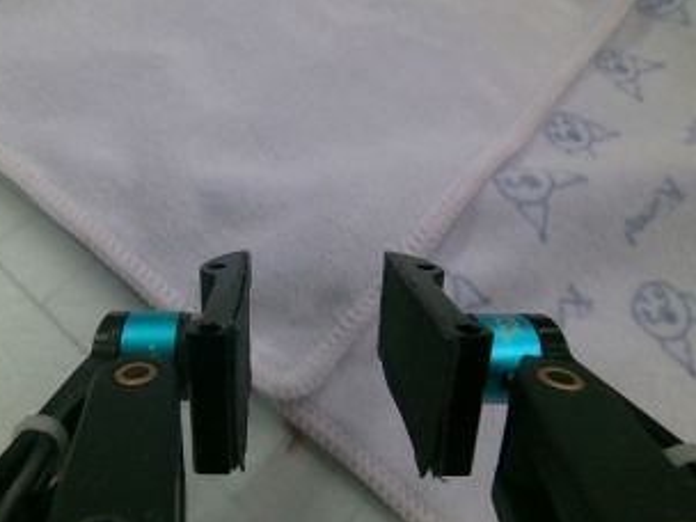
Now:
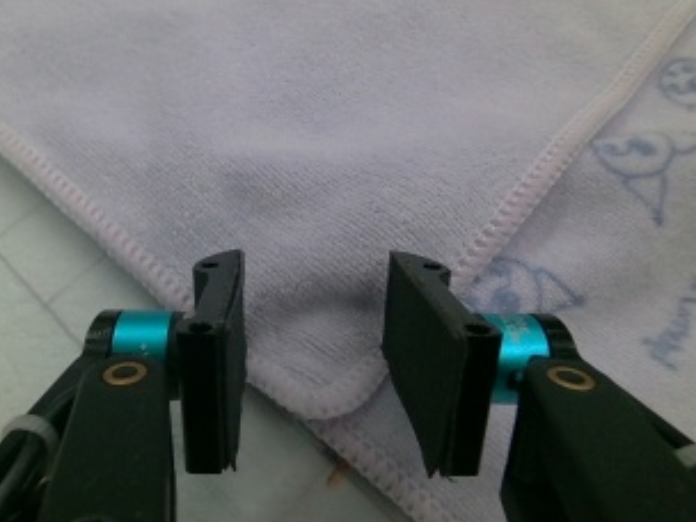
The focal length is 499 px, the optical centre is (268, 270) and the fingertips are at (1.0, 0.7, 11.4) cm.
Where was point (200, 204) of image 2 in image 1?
[179, 217]
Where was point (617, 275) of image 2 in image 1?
[514, 281]
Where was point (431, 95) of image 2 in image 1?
[370, 133]
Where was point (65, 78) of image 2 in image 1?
[55, 106]
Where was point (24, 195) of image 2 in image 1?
[17, 209]
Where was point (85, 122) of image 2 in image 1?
[74, 143]
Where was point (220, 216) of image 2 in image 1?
[197, 227]
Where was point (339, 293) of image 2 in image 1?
[298, 289]
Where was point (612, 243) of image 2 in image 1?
[511, 255]
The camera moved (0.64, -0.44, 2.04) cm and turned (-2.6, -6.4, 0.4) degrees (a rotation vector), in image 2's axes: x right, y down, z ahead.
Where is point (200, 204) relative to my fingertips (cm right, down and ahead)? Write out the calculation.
Same point in image 1: (179, 217)
Lens distortion: small
Corrected for the turn = (179, 217) rotated by (2.6, 6.4, -0.4) degrees = (235, 195)
Disparity in x = 235 − 200 = 35 px
Pixels from centre = 235 − 268 = -33 px
Depth = (focal length × move right − pixels from centre × move ahead) / disparity = (499 × 0.64 − (-33) × 2.04) / 35 = (319.36 − (-67.32)) / 35 = 386.68 / 35 = 11.0 cm
Right of the camera = (x − centre x) × depth / focal length = (200 − 268) × 11.0 / 499 = -1.5 cm
Down from the camera = (y − centre y) × depth / focal length = (204 − 270) × 11.0 / 499 = -1.5 cm
From the fingertips = (right, down, depth) − fingertips = (-1.5, -1.5, 11.0) − (1.0, 0.7, 11.4) = (-2.5, -2.2, -0.4) cm
Would closing now pinch that exact spot? no
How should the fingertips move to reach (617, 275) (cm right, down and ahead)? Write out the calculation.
Same point in image 1: (514, 281)
Lens distortion: small
Corrected for the turn = (514, 281) rotated by (2.6, 6.4, -0.4) degrees = (588, 256)
Disparity in x = 588 − 617 = -29 px
Pixels from centre = 588 − 268 = 320 px
Depth = (focal length × move right − pixels from centre × move ahead) / disparity = (499 × 0.64 − 320 × 2.04) / (-29) = (319.36 − 652.8) / (-29) = -333.44 / (-29) = 11.5 cm
Right of the camera = (x − centre x) × depth / focal length = (617 − 268) × 11.5 / 499 = 8.0 cm
Down from the camera = (y − centre y) × depth / focal length = (275 − 270) × 11.5 / 499 = 0.1 cm
From the fingertips = (right, down, depth) − fingertips = (8.0, 0.1, 11.5) − (1.0, 0.7, 11.4) = (7.0, -0.6, 0.1) cm
Would closing now pinch that exact spot? no
